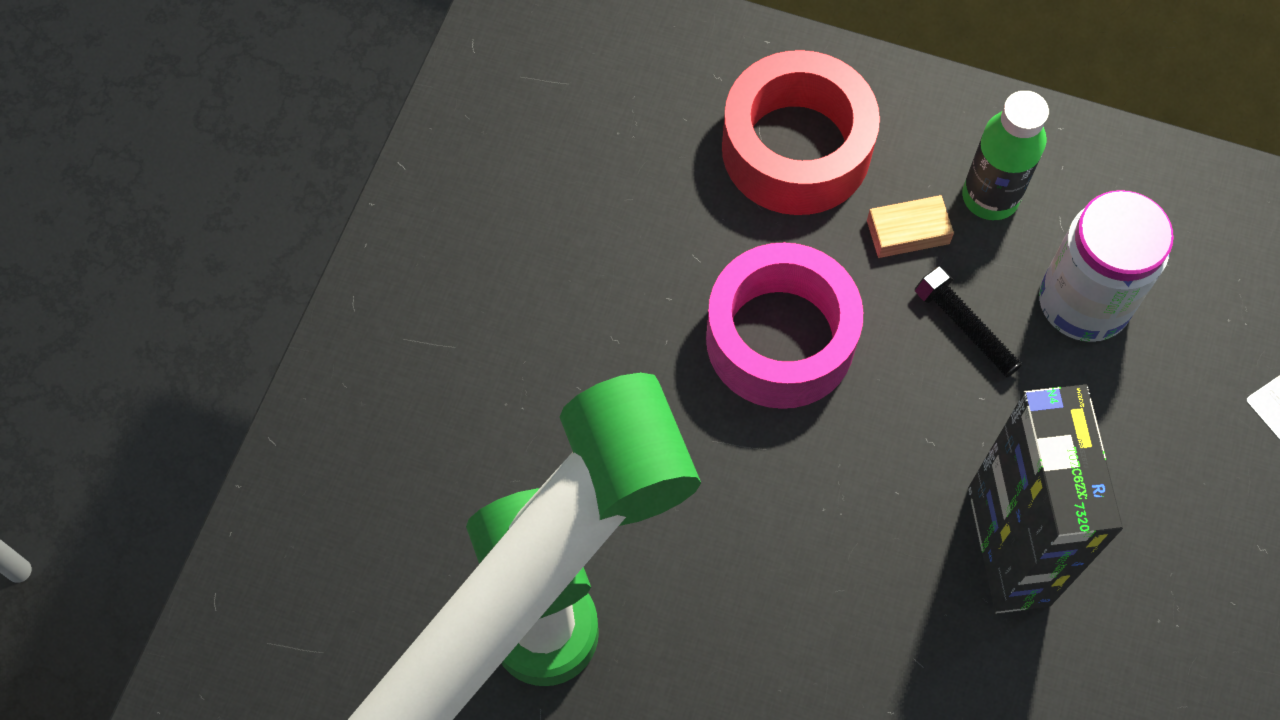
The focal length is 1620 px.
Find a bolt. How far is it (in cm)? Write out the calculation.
Position in the image: (966, 319)
Edges: (924, 276), (1017, 368)
Apparent span = √((1017 − 924)² + (368 − 276)²) = 131 px
True span ≈ 9.3 cm
Depth = focal length × true span ÷ apparent span = 1620 × 9.3 ÷ 131 = 115.0 cm
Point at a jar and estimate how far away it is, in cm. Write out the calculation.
Position in the image: (1106, 265)
Edges: (1064, 238), (1147, 293)
Apparent span = √((1147 − 1064)² + (293 − 238)²) = 100 px
True span ≈ 6.7 cm
Depth = focal length × true span ÷ apparent span = 1620 × 6.7 ÷ 100 = 108.5 cm
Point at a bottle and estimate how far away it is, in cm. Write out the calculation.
Position in the image: (1006, 157)
Edges: (979, 143), (1035, 167)
Apparent span = √((1035 − 979)² + (167 − 143)²) = 61 px
True span ≈ 4.3 cm
Depth = focal length × true span ÷ apparent span = 1620 × 4.3 ÷ 61 = 114.2 cm
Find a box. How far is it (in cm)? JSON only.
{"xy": [1043, 499], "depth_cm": 95.4}
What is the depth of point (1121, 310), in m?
1.124
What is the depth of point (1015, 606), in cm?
108.7
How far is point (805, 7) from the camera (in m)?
1.876
